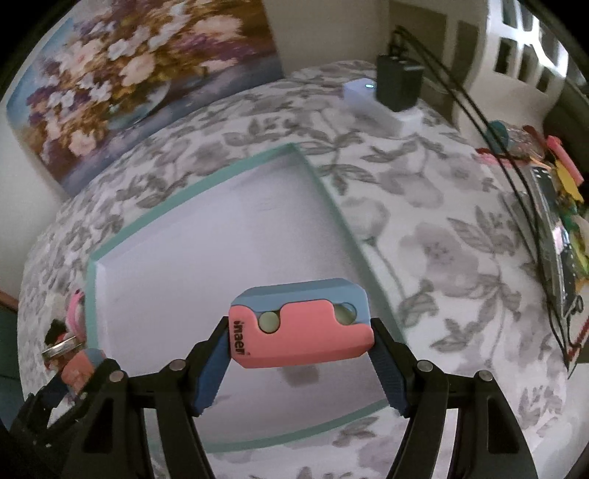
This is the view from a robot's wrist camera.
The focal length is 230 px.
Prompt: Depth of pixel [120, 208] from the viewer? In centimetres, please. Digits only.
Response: 26.0

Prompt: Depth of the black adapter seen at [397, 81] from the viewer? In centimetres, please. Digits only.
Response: 16.5

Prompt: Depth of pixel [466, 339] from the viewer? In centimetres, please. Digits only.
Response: 13.8

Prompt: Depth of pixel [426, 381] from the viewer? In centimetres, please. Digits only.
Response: 6.2

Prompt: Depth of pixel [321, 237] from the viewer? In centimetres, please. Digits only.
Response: 18.8

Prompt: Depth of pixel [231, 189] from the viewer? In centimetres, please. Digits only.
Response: 22.0

